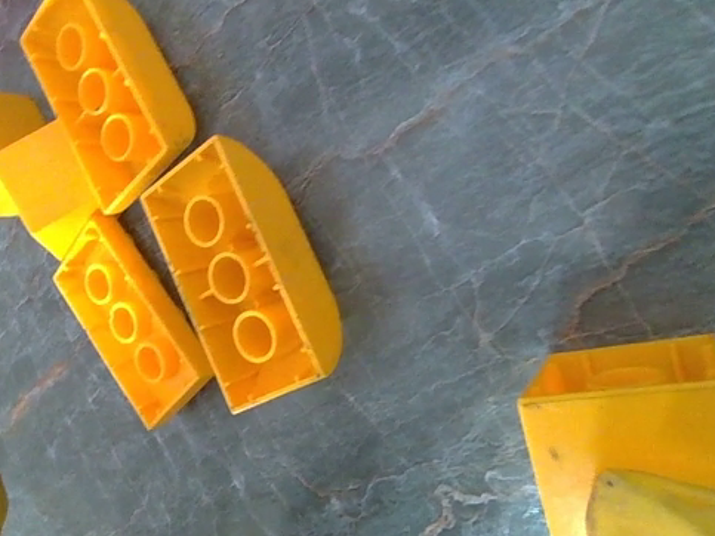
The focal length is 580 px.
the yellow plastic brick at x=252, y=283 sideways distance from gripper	left: 0.4 inches
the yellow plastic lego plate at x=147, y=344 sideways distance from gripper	left: 1.8 inches
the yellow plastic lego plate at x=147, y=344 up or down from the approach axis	down
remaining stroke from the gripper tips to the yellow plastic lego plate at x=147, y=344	3.3 inches
